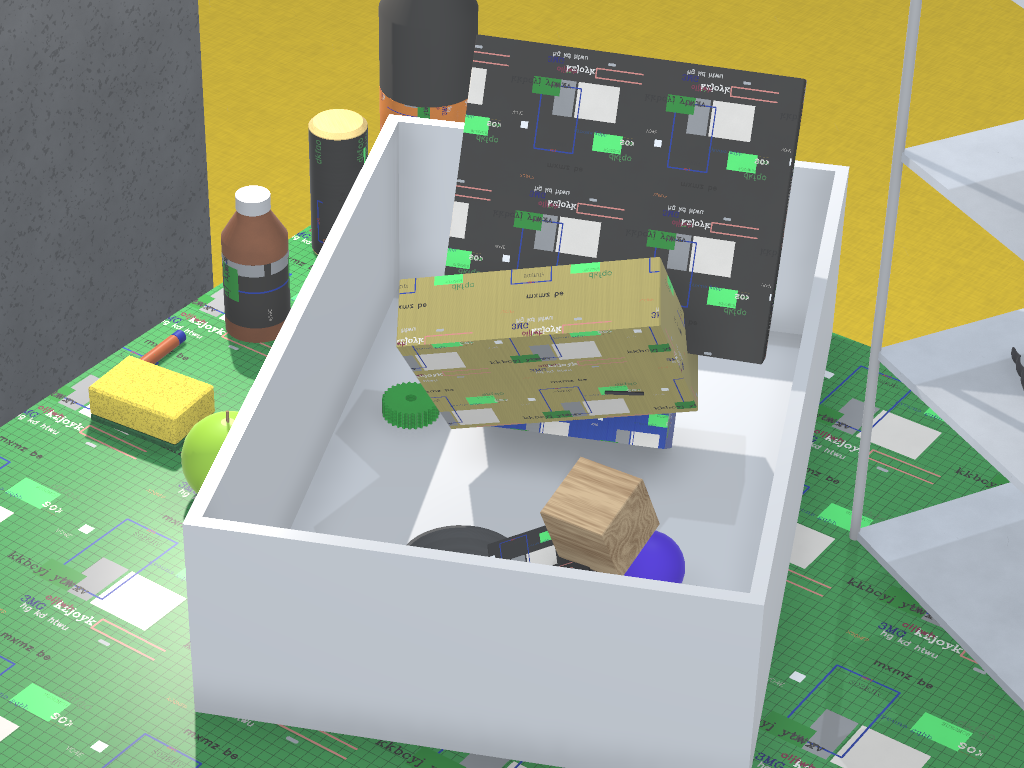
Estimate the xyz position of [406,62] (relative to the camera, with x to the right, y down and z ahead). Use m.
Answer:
(-0.093, -0.282, 2.310)

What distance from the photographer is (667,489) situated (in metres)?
2.12

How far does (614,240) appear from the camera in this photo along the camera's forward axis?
2.05 metres

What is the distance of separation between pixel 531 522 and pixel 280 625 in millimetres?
312

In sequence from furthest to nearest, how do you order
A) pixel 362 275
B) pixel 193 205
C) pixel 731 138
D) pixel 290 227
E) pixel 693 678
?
1. pixel 290 227
2. pixel 193 205
3. pixel 362 275
4. pixel 731 138
5. pixel 693 678

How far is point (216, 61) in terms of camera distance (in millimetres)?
4483

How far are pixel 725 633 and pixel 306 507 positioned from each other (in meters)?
0.46

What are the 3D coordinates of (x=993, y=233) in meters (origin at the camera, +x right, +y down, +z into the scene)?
(0.329, -0.103, 1.801)

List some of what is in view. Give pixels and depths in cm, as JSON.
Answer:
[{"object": "block", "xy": [600, 517], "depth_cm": 187.7}, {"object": "sponge", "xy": [150, 402], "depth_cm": 215.8}]

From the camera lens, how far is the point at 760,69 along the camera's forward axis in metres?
4.50

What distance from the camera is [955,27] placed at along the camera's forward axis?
4640 millimetres

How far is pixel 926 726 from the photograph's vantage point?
74.74 inches

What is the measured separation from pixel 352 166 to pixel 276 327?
168 millimetres

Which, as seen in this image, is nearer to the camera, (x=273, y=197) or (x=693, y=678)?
(x=693, y=678)

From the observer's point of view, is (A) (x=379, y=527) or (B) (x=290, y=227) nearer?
(A) (x=379, y=527)

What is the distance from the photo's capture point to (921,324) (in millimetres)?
3842

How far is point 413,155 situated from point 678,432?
0.34 metres

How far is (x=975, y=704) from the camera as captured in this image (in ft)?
6.30
